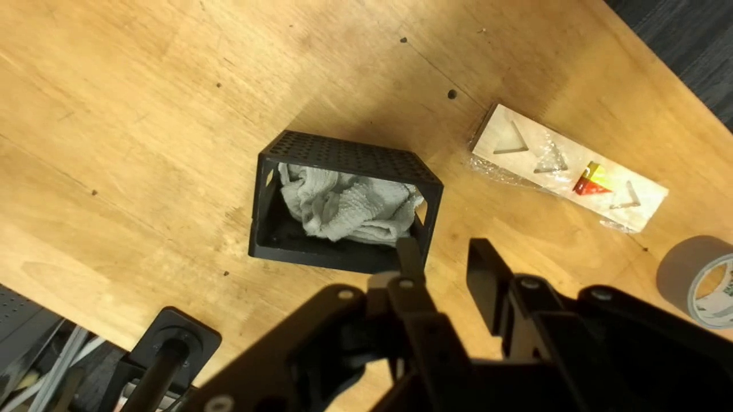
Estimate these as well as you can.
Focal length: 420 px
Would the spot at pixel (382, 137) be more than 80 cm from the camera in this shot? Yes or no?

No.

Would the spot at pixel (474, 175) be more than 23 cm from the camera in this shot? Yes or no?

Yes.

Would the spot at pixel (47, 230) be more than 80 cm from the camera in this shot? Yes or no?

No.

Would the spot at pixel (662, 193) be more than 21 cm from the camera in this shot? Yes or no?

Yes.

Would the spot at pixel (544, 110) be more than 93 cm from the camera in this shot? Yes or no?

No.

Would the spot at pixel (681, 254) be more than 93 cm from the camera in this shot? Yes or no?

No.

